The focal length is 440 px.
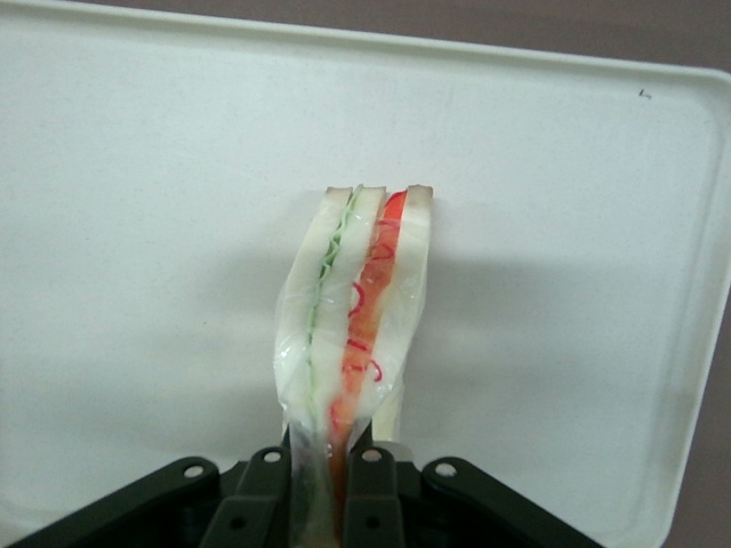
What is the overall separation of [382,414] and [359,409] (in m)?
0.016

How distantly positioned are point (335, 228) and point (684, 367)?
8.03 inches

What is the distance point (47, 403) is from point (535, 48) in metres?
0.295

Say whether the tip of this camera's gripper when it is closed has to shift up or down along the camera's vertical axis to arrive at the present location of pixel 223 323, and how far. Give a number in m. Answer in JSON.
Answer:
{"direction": "up", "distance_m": 0.031}

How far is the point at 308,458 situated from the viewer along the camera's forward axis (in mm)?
123

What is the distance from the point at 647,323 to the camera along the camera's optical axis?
9.02 inches

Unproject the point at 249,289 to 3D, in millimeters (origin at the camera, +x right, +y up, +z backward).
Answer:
(-58, -5, -218)

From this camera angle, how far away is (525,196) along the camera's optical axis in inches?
8.42

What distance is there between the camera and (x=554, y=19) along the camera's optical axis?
20.1cm

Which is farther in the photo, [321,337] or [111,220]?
[111,220]

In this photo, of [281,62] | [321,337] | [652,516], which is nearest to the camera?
[321,337]

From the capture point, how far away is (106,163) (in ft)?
0.667

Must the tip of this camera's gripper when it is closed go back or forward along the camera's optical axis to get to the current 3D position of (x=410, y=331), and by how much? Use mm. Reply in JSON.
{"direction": "back", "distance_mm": 21}

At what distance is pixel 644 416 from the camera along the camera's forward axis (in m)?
0.240

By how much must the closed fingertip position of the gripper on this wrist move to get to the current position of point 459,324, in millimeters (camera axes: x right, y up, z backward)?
(58, 30, -61)

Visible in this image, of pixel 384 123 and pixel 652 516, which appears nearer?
pixel 384 123

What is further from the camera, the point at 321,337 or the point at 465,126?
the point at 465,126

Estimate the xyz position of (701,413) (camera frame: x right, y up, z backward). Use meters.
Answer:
(0.184, -0.074, -0.243)

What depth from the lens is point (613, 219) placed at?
218mm

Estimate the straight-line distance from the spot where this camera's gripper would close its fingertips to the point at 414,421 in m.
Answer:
0.083

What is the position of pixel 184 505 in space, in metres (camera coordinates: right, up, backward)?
(-0.042, -0.052, -0.101)

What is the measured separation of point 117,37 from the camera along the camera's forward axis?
193mm

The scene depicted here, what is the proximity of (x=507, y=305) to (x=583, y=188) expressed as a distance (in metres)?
0.067

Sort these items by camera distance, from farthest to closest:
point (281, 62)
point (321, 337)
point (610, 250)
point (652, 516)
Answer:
point (652, 516) > point (610, 250) > point (281, 62) > point (321, 337)

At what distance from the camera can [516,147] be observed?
209mm

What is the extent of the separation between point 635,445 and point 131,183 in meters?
0.295

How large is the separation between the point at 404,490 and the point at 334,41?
0.604 feet
